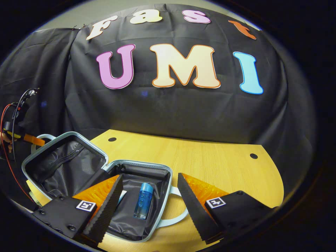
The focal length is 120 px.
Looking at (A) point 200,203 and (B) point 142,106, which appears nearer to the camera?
(A) point 200,203

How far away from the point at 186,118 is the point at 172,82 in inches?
9.53

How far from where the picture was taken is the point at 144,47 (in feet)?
1.570

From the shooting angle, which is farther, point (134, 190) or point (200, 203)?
point (134, 190)

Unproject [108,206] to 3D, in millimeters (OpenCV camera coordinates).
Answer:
(-51, 87, 68)

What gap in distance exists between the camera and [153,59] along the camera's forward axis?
1.675 ft

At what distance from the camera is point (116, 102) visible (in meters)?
0.630

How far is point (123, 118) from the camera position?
0.675 metres

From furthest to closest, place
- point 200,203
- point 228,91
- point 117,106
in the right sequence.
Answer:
point 117,106
point 228,91
point 200,203

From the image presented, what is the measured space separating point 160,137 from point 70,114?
0.831 m

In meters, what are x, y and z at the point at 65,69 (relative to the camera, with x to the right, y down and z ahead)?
(-0.828, -0.572, 0.514)

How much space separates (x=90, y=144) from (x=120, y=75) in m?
0.474

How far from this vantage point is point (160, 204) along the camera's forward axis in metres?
0.251

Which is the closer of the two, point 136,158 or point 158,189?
point 158,189

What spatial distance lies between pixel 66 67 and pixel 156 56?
2.601ft

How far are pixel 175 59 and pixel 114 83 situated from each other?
386 mm

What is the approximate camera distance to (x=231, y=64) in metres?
0.490

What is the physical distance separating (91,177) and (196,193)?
343 millimetres

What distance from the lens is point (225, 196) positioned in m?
0.074

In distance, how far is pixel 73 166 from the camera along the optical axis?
0.927 feet

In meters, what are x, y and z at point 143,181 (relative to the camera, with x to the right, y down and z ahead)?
(-0.080, 0.234, 0.357)

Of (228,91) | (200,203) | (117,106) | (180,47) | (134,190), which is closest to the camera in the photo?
(200,203)

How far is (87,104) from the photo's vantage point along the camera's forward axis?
25.54 inches
